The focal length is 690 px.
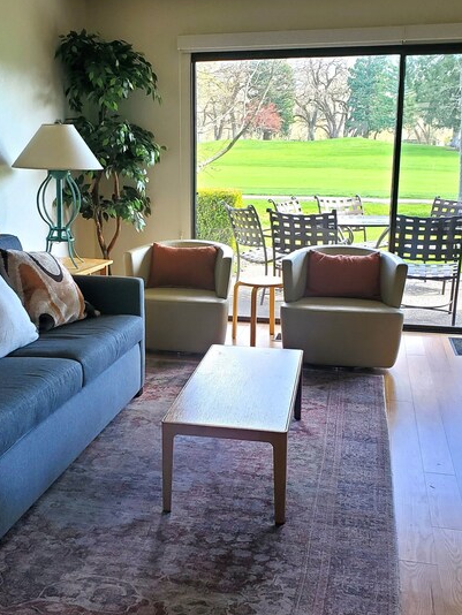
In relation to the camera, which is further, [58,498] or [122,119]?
[122,119]

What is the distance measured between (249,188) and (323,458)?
2917 mm

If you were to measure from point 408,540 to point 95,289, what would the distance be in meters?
2.06

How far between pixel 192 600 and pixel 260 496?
2.32ft

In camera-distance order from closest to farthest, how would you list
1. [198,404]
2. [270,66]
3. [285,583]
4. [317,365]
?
[285,583] → [198,404] → [317,365] → [270,66]

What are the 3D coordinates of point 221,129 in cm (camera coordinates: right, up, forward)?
(-7, 140, 541)

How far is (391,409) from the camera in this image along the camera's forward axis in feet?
12.1

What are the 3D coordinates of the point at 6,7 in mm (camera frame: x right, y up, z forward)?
(-1368, 1829, 4096)

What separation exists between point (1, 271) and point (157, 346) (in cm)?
141

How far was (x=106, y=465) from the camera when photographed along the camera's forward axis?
294 cm

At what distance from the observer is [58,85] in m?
4.90

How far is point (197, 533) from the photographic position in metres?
2.45

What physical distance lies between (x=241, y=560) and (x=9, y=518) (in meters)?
0.80

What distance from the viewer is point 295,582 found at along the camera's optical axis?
86.3 inches

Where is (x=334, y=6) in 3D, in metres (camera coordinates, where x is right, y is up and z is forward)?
(0.73, 2.14, 4.92)

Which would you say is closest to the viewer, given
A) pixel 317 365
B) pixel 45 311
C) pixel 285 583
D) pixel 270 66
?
pixel 285 583

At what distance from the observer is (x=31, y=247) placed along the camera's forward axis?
462 cm

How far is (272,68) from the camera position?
524 centimetres

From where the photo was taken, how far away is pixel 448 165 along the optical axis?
5198mm

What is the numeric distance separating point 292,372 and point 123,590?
1.27 metres

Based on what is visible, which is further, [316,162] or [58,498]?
[316,162]

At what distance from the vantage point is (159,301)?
443 cm
